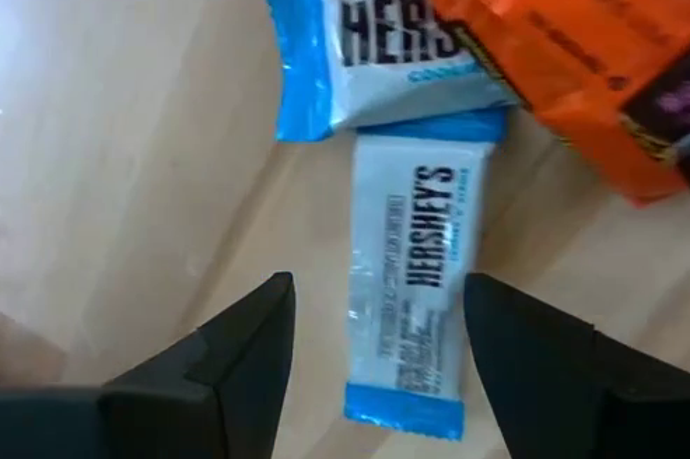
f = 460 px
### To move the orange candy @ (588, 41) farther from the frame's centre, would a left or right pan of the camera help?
left

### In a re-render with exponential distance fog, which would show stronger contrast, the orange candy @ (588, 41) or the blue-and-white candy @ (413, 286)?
the orange candy

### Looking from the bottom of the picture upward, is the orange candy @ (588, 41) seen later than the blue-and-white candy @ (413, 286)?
yes

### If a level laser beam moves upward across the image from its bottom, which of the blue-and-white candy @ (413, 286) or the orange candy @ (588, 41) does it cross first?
the blue-and-white candy

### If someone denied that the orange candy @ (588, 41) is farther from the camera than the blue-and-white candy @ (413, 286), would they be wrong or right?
right

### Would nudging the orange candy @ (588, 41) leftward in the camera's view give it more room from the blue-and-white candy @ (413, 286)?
no

